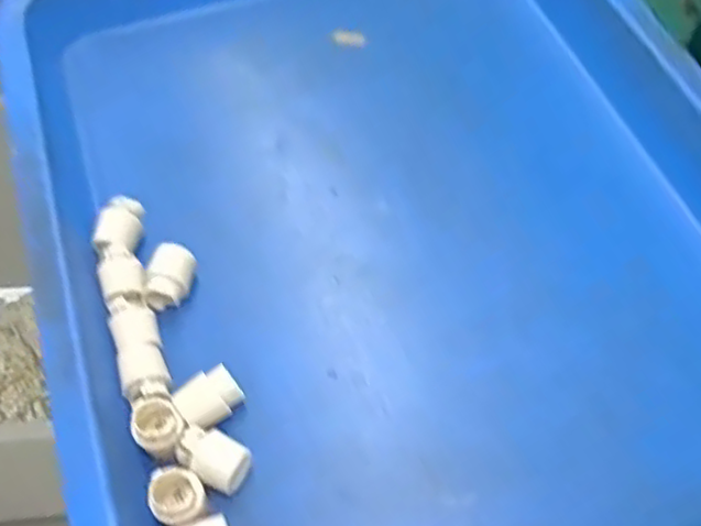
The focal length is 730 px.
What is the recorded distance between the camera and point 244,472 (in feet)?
0.965

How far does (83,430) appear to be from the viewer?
10.96 inches

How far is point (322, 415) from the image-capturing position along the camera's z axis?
31.4cm

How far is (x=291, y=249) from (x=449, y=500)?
14.3 cm

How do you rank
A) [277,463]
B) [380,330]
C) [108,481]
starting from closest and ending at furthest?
[108,481], [277,463], [380,330]

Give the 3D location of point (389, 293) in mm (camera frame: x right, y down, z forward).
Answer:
(18, 15, 348)

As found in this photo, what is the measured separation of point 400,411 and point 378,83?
0.205 metres

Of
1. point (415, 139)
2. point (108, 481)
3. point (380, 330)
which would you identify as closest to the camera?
point (108, 481)

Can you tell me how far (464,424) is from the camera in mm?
314

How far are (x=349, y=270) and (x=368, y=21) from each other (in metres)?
0.187

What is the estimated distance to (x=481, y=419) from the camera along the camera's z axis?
0.316 metres

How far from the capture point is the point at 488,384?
0.326 meters

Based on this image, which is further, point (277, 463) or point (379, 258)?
point (379, 258)

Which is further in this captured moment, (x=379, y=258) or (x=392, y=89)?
(x=392, y=89)

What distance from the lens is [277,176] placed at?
15.32 inches

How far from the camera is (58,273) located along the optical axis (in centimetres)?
32.1

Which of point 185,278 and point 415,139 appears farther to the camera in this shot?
point 415,139

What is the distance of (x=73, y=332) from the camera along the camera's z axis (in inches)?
12.05

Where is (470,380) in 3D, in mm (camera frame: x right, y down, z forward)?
(54, 53, 326)

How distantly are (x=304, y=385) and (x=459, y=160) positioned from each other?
15.6 cm

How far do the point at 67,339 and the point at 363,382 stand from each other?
129 mm

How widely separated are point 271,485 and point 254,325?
78mm

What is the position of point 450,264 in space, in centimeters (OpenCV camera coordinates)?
(4.9, 0.2, 35.9)
